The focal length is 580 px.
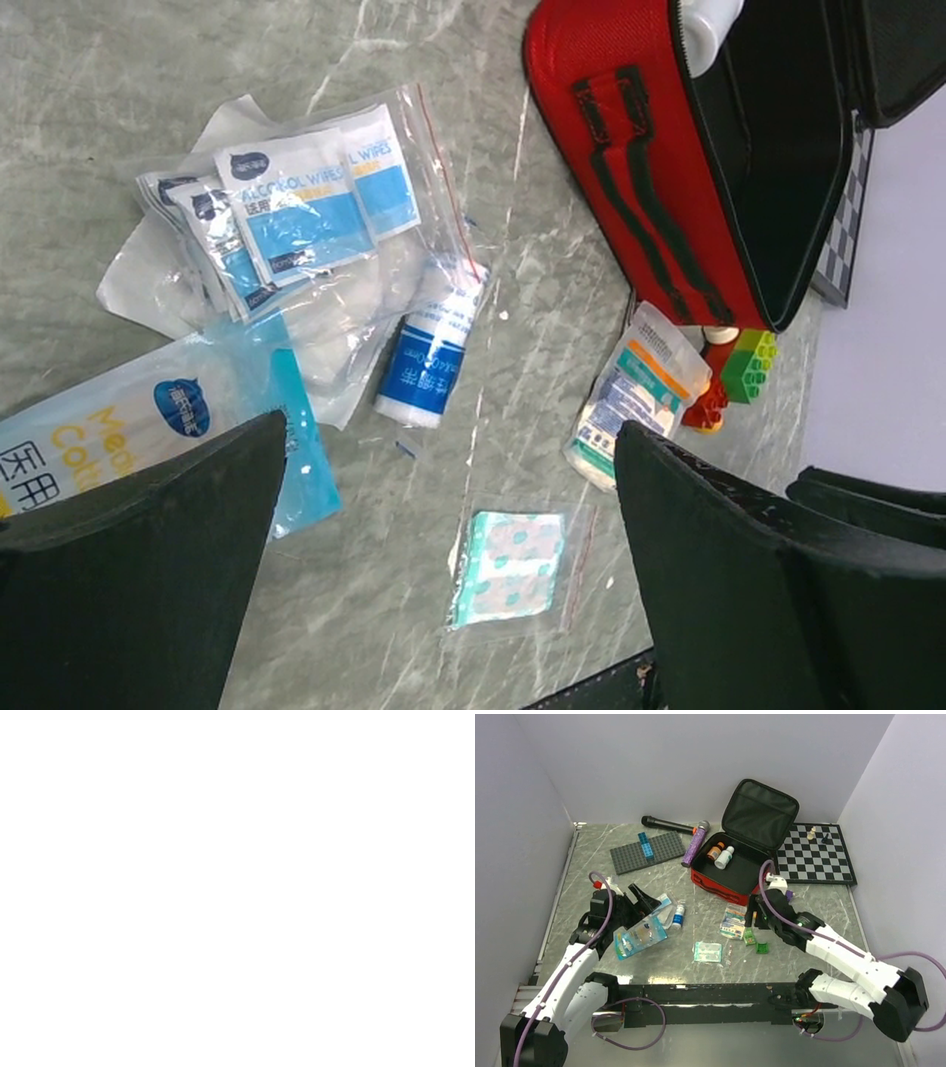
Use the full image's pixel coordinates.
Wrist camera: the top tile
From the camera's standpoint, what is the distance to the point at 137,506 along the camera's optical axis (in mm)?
86

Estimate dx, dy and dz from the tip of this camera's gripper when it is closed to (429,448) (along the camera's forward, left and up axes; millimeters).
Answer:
(156, 16, -30)

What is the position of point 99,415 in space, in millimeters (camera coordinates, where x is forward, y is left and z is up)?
(182, 118, -18)

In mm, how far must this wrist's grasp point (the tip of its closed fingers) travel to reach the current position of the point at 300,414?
106

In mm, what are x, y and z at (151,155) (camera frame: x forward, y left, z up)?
(201, 112, 71)

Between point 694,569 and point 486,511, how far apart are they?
9.98 inches

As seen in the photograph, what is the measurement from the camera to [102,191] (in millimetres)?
193

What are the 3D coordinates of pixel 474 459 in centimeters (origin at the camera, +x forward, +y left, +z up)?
(32.9, -0.2, -5.7)

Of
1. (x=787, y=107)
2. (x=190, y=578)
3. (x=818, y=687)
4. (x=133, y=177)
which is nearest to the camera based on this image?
(x=818, y=687)

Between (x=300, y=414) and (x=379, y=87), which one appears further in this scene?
(x=379, y=87)

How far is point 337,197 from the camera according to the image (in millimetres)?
218

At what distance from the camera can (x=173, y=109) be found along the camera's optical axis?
0.671 ft

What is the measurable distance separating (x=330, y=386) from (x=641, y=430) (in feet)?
0.506

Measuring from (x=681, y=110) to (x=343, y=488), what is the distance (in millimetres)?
244

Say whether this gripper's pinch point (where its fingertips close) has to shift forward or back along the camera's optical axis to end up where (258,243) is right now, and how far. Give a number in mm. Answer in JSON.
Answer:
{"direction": "forward", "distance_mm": 50}

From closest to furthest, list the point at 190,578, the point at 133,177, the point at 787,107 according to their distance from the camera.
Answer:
the point at 190,578 → the point at 133,177 → the point at 787,107

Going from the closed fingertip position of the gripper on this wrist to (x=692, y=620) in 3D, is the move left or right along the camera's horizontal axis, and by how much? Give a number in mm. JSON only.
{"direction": "right", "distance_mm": 43}

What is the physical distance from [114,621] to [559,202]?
0.324 metres

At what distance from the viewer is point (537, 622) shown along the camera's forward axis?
1.270 ft

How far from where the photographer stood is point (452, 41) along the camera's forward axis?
0.287m

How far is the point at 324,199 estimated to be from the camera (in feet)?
0.703

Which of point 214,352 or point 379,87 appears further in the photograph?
point 379,87

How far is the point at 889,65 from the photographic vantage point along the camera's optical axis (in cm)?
43.8

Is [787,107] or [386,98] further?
[787,107]

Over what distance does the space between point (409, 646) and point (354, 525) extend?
0.278 ft

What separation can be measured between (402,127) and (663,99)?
13.3 centimetres

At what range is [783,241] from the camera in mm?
442
